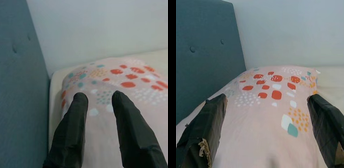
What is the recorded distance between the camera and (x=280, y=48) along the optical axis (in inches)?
33.97

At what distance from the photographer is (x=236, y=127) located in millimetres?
274

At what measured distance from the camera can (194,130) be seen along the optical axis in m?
0.07

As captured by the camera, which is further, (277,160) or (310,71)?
(310,71)

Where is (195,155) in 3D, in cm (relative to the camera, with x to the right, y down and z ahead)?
(-2.9, 3.2, 6.2)

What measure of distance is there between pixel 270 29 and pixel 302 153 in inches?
28.87

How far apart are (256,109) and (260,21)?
0.67 m

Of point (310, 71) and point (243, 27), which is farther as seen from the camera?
point (243, 27)

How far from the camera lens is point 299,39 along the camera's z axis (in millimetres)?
825

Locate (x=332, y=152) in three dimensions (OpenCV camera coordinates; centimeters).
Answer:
(3.8, 3.5, 7.6)

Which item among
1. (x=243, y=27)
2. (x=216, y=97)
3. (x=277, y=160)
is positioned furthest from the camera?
(x=243, y=27)

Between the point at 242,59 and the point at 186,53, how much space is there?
0.48 meters

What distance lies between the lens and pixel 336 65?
0.85 metres

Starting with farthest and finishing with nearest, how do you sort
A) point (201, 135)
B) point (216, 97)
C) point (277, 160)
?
1. point (277, 160)
2. point (216, 97)
3. point (201, 135)

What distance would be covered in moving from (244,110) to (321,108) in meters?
0.25

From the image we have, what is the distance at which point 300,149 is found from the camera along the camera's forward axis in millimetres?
248

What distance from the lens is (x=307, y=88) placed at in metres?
0.44

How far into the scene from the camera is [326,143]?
81 millimetres

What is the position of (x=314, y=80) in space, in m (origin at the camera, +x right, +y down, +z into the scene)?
(0.197, -0.014, 0.526)

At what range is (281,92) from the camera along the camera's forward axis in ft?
1.19

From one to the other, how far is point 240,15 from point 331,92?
648mm

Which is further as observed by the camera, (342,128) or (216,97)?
(216,97)

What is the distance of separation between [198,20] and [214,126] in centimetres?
62.2
